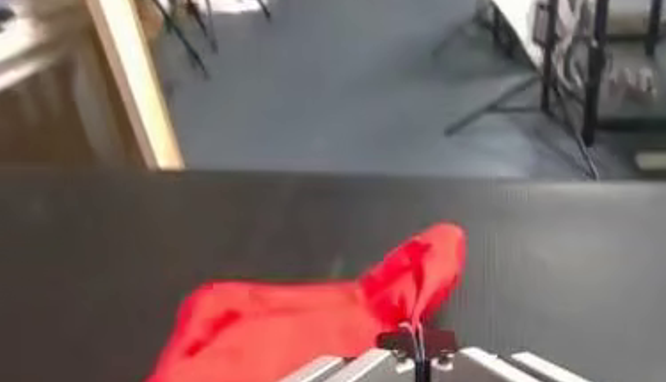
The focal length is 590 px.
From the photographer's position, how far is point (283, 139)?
2436mm

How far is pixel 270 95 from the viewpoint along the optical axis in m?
2.871

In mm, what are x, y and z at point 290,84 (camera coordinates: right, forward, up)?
(-206, 2962, 530)

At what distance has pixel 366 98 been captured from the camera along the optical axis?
2.679 meters

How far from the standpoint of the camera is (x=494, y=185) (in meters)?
0.355

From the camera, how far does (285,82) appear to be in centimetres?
299.7

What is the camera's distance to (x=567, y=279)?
275 millimetres

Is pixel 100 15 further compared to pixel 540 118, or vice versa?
pixel 540 118

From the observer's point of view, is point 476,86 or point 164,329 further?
point 476,86

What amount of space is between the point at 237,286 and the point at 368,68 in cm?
285.9

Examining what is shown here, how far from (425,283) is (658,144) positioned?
6.573 ft

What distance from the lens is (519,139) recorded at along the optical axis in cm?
214.2

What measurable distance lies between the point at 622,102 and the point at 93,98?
1.995 m

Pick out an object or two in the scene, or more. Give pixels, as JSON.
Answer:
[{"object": "sleeve", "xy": [420, 276]}]

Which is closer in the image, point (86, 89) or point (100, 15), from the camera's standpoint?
point (100, 15)

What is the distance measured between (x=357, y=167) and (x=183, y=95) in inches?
50.09

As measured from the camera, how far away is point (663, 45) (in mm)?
2843

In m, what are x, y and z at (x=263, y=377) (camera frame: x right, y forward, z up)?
(-0.029, 0.251, -0.079)
